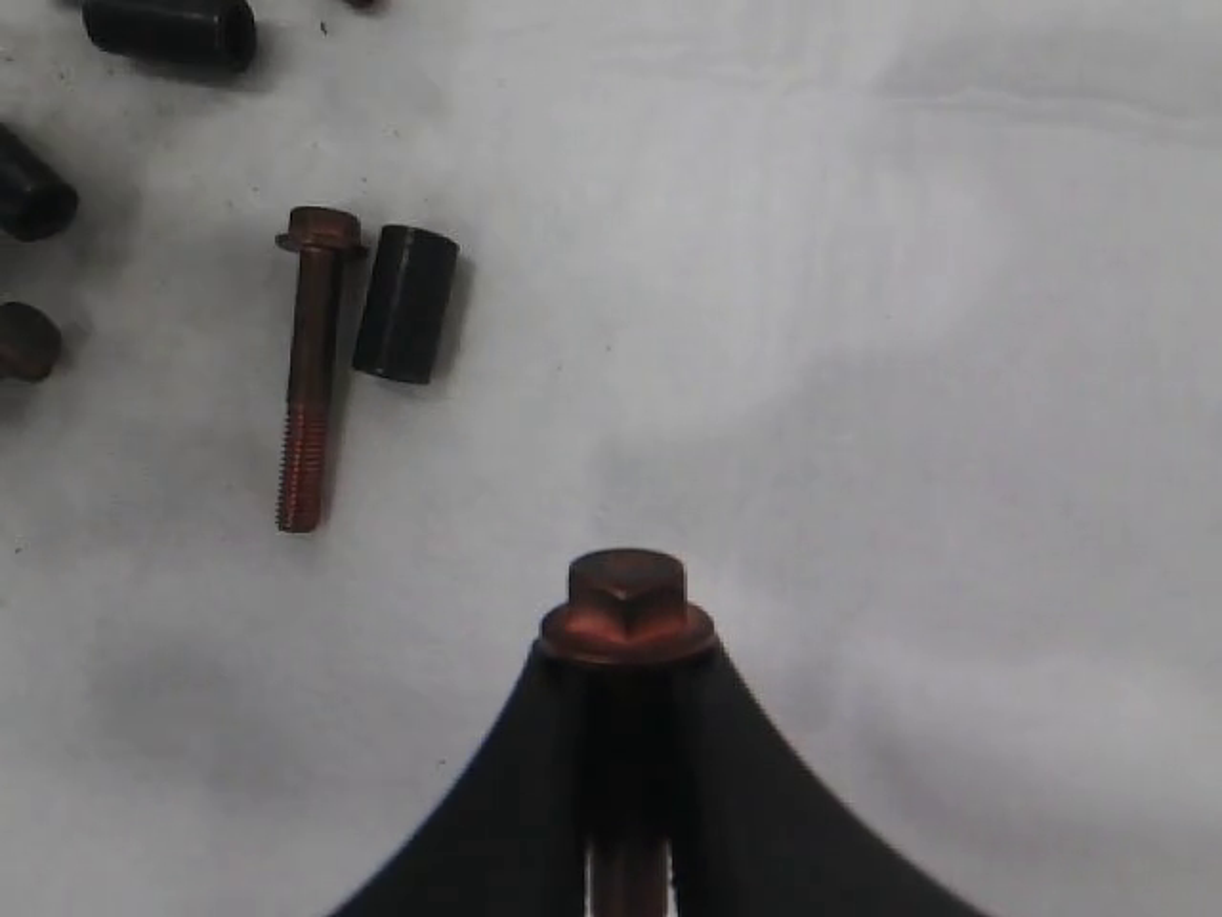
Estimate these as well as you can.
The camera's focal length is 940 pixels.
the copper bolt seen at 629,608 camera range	9.5 centimeters
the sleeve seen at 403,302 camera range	19.8 centimeters
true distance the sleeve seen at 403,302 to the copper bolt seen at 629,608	12.1 centimeters
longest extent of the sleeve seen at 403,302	3.2 centimeters
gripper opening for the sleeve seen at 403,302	1.6 centimeters
